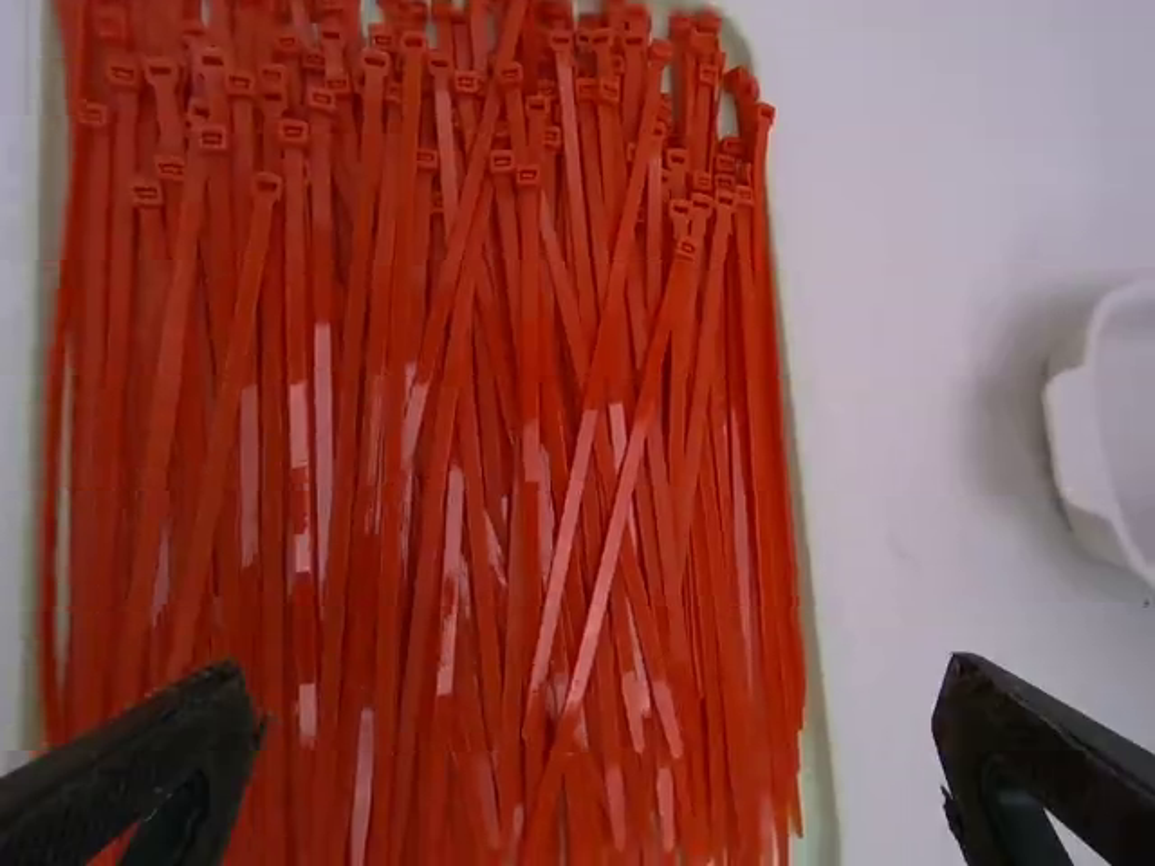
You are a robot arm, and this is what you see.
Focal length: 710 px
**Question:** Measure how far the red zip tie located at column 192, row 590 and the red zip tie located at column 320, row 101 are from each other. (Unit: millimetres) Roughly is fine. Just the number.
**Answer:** 166

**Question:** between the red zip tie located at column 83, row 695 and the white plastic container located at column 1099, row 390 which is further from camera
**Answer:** white plastic container

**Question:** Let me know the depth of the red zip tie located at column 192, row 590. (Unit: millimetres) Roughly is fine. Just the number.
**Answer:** 216

